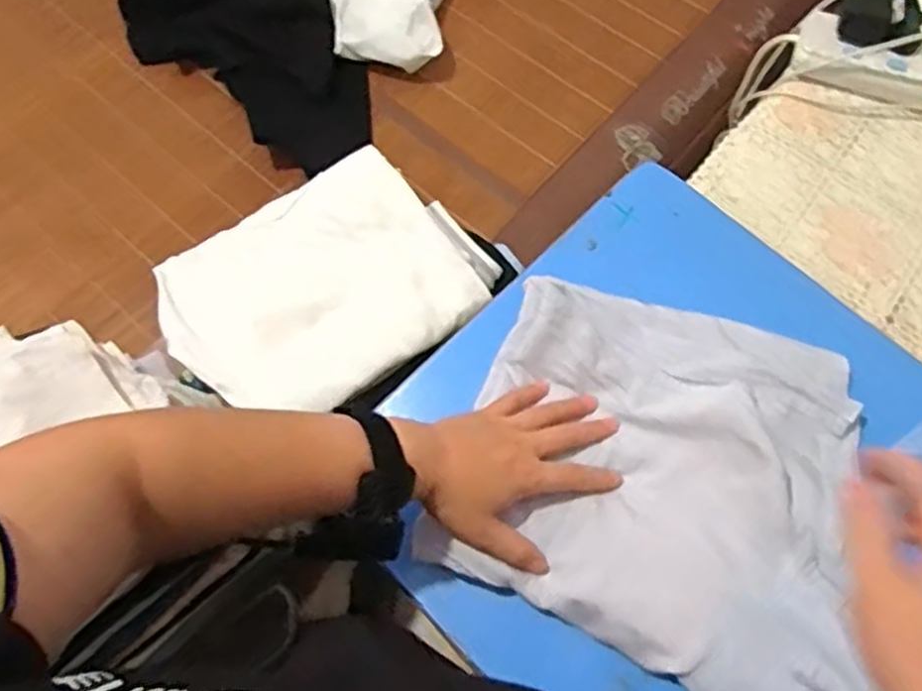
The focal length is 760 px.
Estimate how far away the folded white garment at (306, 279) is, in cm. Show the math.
Opposite edges: (188, 373), (454, 220)
Actual size ≈ 32.1 cm
Size in the image = √((454 − 188)² + (373 − 220)²) = 307 px
Distance = focal length × actual size / size in the image = 760 × 32.1 / 307 = 79.5 cm
